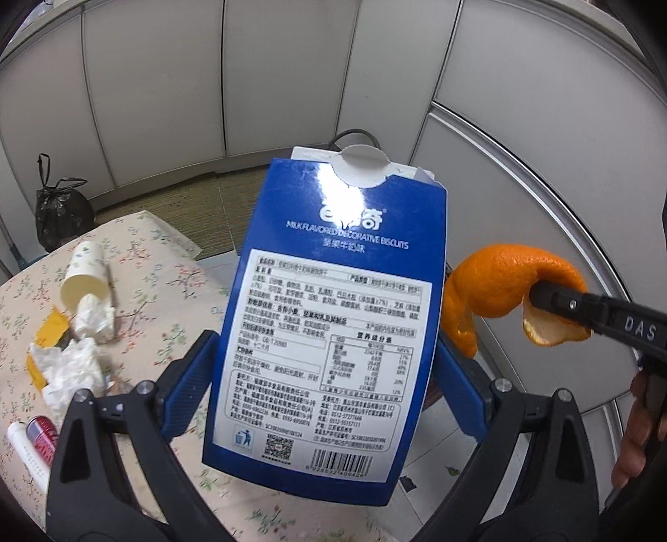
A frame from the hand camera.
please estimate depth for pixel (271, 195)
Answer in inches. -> 4.2
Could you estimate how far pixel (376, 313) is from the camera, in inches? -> 3.6
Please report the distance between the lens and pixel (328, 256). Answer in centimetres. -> 9.8
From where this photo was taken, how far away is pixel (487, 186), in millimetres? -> 403
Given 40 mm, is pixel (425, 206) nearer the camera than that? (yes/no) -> no
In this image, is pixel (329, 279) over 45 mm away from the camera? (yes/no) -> yes
